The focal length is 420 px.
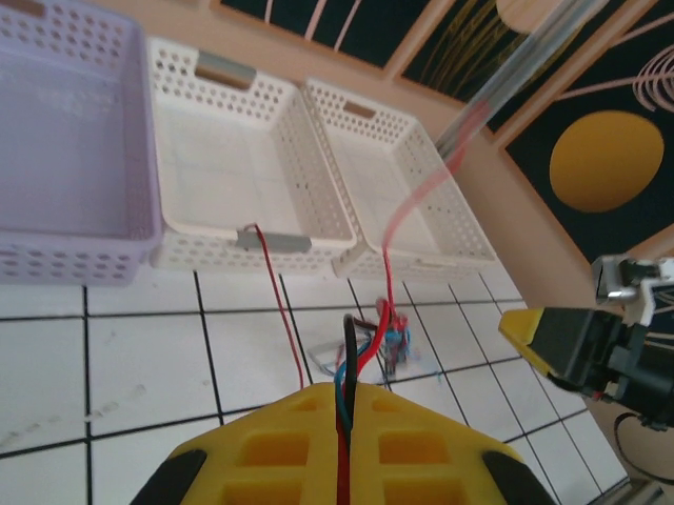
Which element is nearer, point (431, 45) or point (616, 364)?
point (616, 364)

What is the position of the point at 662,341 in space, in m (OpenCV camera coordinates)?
(0.515, 0.136, 0.647)

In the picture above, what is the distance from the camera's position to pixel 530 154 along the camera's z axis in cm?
82.8

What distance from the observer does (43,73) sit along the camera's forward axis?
0.474 m

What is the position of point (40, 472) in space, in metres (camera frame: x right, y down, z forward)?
(-0.197, 0.146, 0.277)

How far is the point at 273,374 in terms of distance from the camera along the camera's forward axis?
410 millimetres

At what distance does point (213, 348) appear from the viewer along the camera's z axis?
39.2cm

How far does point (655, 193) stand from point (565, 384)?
18.92 inches

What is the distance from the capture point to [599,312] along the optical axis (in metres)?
0.329

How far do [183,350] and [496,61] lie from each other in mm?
794

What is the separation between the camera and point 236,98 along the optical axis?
22.95 inches

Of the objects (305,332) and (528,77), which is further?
(528,77)

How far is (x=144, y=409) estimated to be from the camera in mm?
332

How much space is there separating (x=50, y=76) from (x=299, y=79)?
36.4cm

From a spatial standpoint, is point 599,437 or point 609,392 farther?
point 599,437

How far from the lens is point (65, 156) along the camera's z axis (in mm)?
426

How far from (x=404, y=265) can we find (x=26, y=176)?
0.421 m
